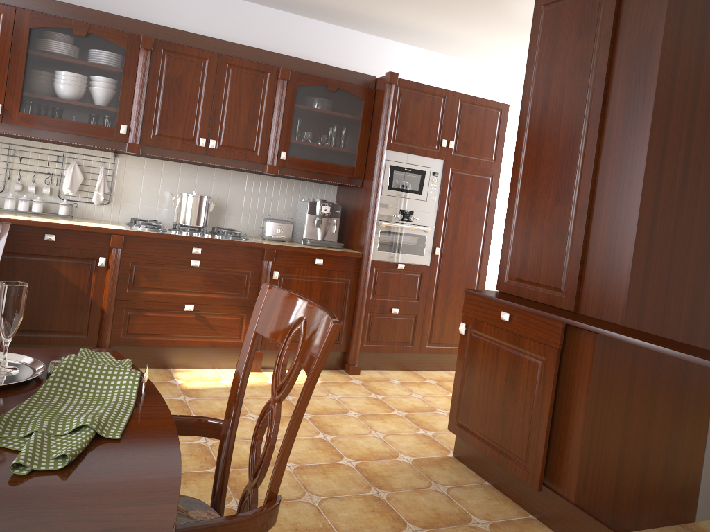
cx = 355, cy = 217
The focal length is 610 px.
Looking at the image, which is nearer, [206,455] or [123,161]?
[206,455]

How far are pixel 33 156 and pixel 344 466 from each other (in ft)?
8.86

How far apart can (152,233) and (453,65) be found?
282 cm

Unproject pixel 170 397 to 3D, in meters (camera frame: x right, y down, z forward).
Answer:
(-0.96, 0.94, 3.18)

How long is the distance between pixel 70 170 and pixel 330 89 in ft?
5.66

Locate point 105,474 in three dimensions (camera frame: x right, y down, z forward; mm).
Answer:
(-288, 297, 706)

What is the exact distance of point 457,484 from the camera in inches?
102

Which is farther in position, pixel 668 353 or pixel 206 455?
pixel 206 455

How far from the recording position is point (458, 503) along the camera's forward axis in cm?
242

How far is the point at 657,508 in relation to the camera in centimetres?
242

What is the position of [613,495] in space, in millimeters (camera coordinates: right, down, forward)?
(974, 1052, 2312)

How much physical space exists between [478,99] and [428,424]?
2.34m

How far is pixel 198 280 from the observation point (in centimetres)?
370

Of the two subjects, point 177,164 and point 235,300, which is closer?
point 235,300

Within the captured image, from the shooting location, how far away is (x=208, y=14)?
4.19 metres

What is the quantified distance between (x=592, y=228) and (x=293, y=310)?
69.9 inches

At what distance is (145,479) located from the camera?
0.71m

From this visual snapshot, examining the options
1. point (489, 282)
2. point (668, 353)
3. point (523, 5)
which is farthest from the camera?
point (489, 282)

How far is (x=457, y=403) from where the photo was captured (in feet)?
9.25

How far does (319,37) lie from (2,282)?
150 inches

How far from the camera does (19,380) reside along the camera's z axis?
3.19ft

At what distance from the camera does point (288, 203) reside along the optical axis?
14.8 ft

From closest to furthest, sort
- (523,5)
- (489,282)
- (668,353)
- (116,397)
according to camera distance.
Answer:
(116,397) → (668,353) → (523,5) → (489,282)
